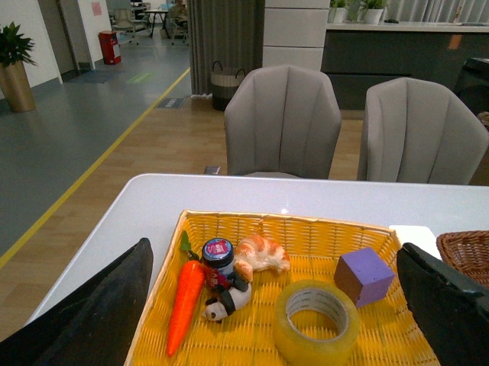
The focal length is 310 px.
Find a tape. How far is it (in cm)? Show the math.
Location: (315, 295)
Endpoints: (273, 322), (359, 322)
Apparent size = 359 - 273 = 86 px
Actual size ≈ 10.7 cm
Depth = focal length · actual size / apparent size = 310 · 10.7 / 86 = 38.6 cm
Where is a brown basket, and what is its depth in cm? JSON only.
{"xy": [464, 249], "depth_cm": 50.8}
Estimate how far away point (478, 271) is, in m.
0.51
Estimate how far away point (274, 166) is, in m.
1.12
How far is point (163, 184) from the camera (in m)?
0.79
